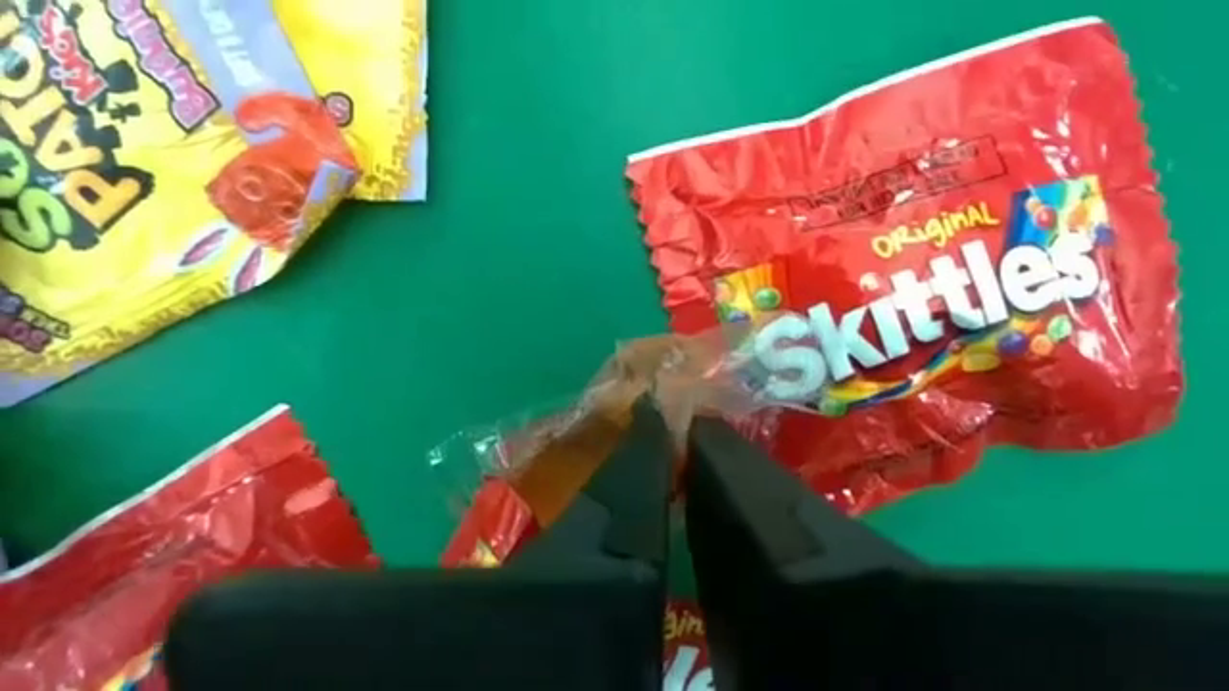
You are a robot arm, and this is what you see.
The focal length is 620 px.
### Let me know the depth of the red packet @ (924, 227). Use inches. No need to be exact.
4in

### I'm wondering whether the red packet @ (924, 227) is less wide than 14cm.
yes

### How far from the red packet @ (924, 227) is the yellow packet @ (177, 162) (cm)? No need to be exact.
12cm

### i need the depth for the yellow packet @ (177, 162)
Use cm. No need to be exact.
10cm

